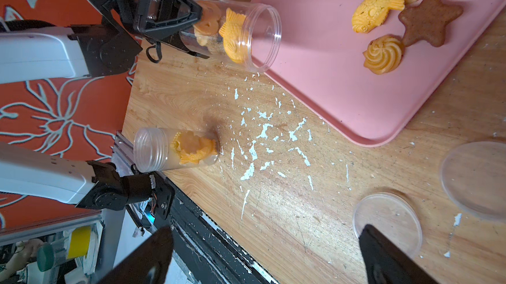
Looking at the gripper, is the larger lid located at column 494, row 180 off to its left or its right?
Right.
With depth held fixed, what translation aligns the gripper with the cookies located at column 234, row 36?
Left 0.041 m and up 0.073 m.
Is the fingertip distance to the smaller lid located at column 387, row 221 shorter than 0.3 m? True or false?
True.
Teleop check — nudging the hand 0.03 m forward, would it still be short of the larger lid located at column 494, row 180? True or false?
True.
How much further along its pointing direction must the tool tip go to reach the level of the cookies located at column 234, row 36?
0.189 m.
